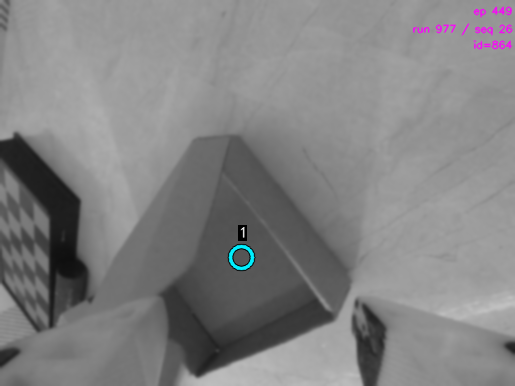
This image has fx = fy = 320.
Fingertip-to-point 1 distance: 18.7 centimeters.
